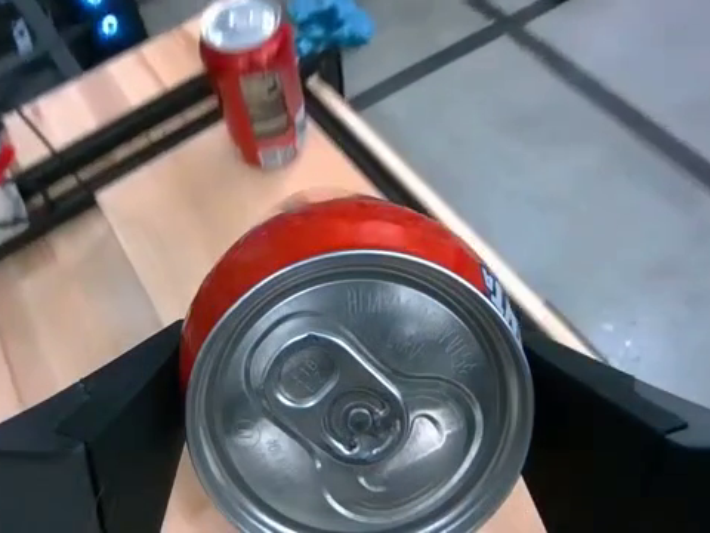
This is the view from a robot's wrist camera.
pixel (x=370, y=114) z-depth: 1582mm
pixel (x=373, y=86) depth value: 1639mm
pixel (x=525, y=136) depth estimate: 1515mm
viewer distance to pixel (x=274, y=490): 76mm
